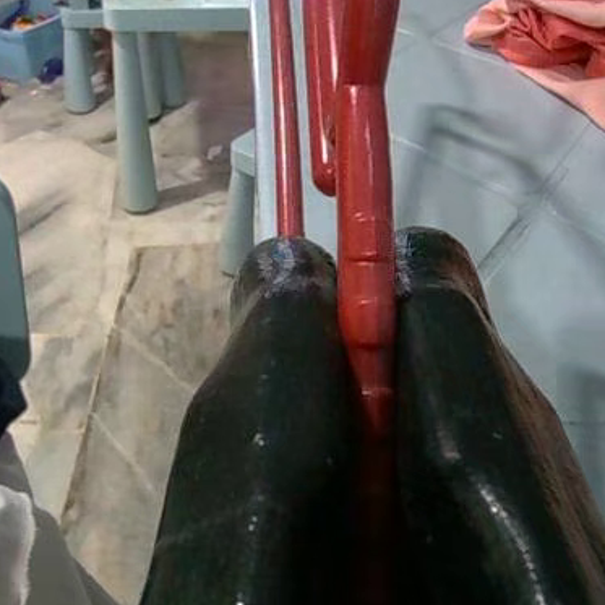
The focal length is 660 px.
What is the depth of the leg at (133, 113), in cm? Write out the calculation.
Real size ≈ 37.1 cm
Edges: (130, 32), (138, 212)
Size in the image = sqrt((138 - 130)^2 + (212 - 32)^2) = 180 px
Distance = focal length * real size / size in the image = 660 * 37.1 / 180 = 136.0 cm
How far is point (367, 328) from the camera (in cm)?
7.0
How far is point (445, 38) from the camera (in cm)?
37.0
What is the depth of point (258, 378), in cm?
6.2
